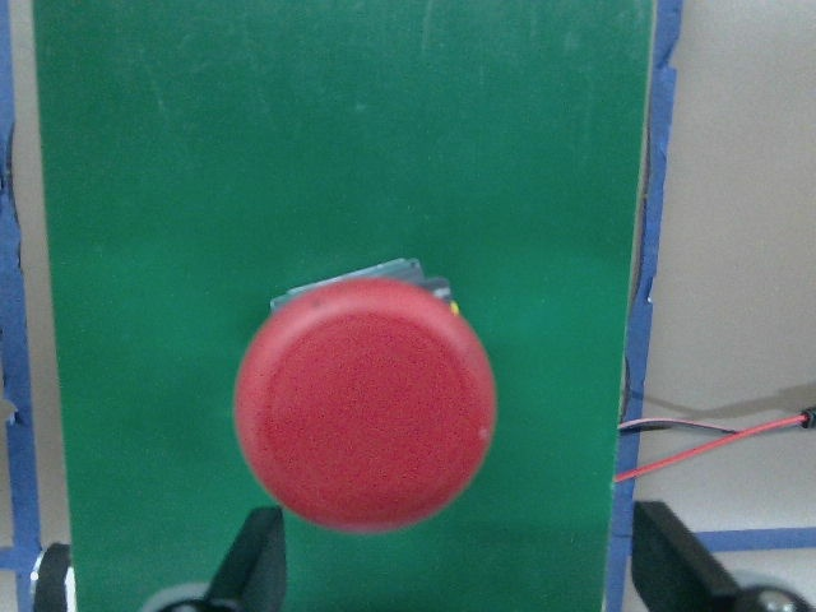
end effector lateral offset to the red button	2 centimetres to the left.
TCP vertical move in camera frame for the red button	Up.
